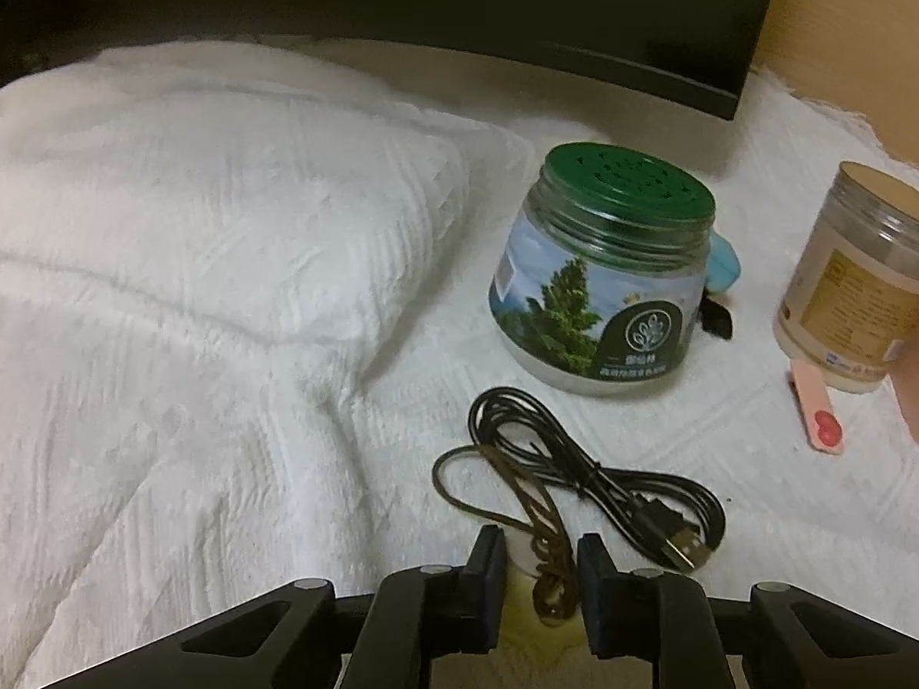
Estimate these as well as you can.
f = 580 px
<question>Which direction, left or right as seen in the image, should the green-lidded jar at x=601, y=280 be nudged to get it farther from the tan-lidded jar at x=861, y=271?</question>
<answer>left</answer>
<question>With x set to the green-lidded jar at x=601, y=280's center column, would img[:, :x] contain the tan-lidded jar at x=861, y=271's center?</question>
<answer>no</answer>
